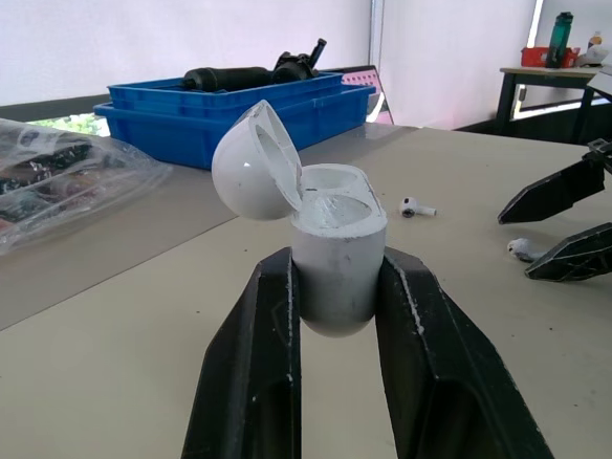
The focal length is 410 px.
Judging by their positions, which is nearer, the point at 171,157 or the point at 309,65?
the point at 171,157

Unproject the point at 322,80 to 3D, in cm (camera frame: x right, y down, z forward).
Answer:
(2.2, -20.4, 56.7)

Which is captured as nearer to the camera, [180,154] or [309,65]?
[180,154]

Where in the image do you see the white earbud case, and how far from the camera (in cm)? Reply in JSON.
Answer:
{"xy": [334, 257], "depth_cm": 7.8}

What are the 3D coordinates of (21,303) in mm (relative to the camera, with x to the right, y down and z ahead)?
(-157, 41, 225)

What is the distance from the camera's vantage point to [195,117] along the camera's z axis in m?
0.43

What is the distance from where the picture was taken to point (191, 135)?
0.44 m

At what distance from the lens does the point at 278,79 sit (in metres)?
0.57

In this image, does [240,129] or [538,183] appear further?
[538,183]

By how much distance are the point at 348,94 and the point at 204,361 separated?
1.950 ft

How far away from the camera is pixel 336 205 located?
0.09 meters

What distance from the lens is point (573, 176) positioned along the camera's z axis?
0.28 metres

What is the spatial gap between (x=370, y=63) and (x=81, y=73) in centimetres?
95.8

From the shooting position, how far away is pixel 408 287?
75mm

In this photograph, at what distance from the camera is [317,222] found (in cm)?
8.2

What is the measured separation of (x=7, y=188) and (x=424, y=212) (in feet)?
1.06

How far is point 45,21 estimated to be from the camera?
0.65 metres

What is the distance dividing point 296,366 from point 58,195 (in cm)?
32.4
